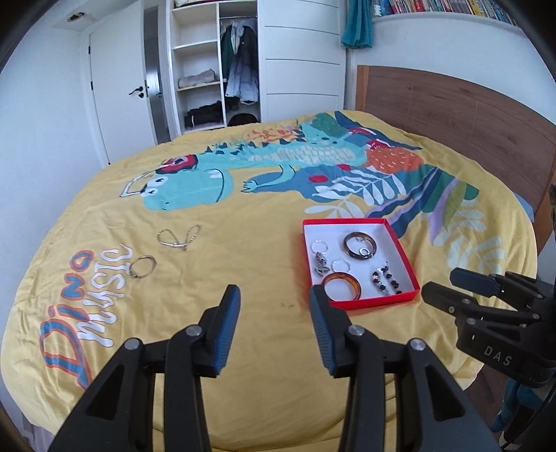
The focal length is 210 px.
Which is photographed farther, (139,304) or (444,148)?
(444,148)

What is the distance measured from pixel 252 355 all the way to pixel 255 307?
8.6cm

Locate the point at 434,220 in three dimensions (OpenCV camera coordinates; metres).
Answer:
(0.446, -0.039, 0.477)

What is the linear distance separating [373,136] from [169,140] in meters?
1.86

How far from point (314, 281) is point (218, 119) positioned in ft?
5.39

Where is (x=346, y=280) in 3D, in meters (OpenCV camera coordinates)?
(0.136, 0.086, 0.385)

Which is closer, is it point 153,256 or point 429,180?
point 153,256

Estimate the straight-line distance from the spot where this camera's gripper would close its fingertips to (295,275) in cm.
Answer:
27.0

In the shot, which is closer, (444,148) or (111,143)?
(444,148)

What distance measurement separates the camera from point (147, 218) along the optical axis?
21.19 inches

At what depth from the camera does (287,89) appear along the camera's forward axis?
1.39m

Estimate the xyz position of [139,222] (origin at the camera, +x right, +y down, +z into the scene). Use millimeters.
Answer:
(-391, -36, 526)

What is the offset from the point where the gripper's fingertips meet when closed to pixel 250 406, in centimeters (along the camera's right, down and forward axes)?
(-3.4, 19.6, 8.7)

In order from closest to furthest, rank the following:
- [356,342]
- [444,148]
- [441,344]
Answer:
[356,342] → [441,344] → [444,148]

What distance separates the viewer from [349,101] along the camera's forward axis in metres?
1.50

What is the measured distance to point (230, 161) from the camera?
79.8cm

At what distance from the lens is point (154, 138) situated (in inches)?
62.20

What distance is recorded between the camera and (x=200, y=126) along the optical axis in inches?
60.61

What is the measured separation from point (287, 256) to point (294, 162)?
0.46m

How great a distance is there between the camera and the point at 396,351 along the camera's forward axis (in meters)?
0.07

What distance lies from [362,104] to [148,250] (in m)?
1.64

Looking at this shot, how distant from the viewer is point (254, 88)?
4.443 ft

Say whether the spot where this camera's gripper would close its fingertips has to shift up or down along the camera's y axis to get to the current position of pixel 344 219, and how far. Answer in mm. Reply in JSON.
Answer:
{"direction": "up", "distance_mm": 68}

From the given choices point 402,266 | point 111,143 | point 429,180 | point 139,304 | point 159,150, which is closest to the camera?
point 139,304

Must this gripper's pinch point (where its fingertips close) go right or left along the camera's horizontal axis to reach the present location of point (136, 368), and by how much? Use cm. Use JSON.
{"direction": "left", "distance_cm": 4.9}

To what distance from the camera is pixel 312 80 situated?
137.7 cm

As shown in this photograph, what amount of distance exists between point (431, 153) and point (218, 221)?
31.30 inches
